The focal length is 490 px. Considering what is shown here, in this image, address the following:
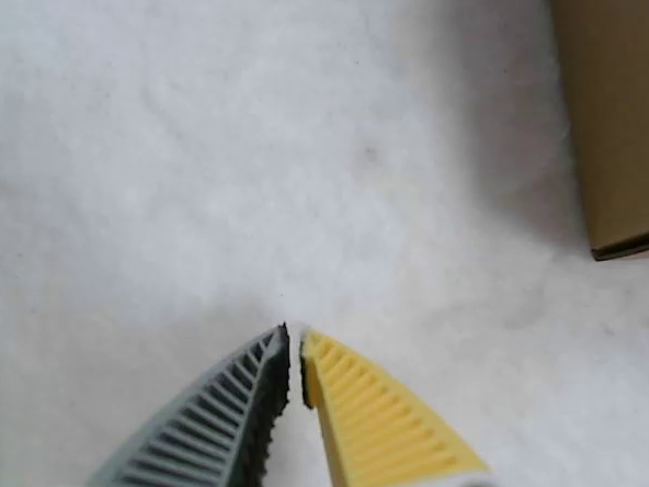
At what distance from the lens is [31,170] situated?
16.0 cm

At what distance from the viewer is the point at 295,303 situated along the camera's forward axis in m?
0.149

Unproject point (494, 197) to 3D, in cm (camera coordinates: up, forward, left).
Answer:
(1.4, 15.2, -5.2)

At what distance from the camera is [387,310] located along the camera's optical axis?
5.83 inches

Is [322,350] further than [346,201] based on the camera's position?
No

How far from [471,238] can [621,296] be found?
4.7 centimetres

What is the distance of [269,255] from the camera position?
152 millimetres

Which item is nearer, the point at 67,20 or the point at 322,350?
the point at 322,350

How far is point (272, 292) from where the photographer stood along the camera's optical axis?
15.0cm

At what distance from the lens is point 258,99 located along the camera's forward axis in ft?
0.529

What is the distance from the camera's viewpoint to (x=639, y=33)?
11.2cm

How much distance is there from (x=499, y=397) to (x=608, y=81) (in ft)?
0.295

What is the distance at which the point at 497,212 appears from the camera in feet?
0.497

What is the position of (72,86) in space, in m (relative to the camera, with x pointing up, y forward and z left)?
(0.052, 0.164, 0.083)

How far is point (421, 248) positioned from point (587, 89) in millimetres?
64

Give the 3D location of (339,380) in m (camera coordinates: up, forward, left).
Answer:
(-0.030, 0.110, -0.003)

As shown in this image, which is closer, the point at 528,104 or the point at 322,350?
the point at 322,350

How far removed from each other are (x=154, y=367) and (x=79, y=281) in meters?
0.036

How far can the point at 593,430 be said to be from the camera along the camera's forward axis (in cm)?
14.1

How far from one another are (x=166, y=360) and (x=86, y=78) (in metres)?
0.096

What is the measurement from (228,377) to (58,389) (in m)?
0.072
